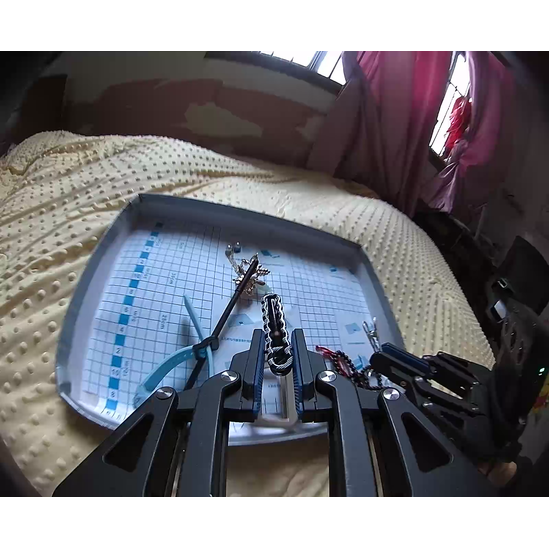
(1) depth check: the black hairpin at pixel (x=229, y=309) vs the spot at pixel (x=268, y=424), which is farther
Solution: The black hairpin at pixel (x=229, y=309)
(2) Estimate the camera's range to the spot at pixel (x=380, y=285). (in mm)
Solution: Approx. 283 millimeters
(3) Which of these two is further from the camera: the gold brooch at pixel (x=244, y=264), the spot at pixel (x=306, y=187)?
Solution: The spot at pixel (x=306, y=187)
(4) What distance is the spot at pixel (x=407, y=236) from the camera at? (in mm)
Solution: Approx. 462 millimeters
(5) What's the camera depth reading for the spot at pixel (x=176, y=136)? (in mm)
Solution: Approx. 723 millimeters
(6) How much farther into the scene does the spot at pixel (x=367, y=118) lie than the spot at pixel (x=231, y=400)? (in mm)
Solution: Approx. 629 millimeters
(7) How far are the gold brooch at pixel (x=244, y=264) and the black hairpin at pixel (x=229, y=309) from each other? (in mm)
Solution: Approx. 67 millimeters
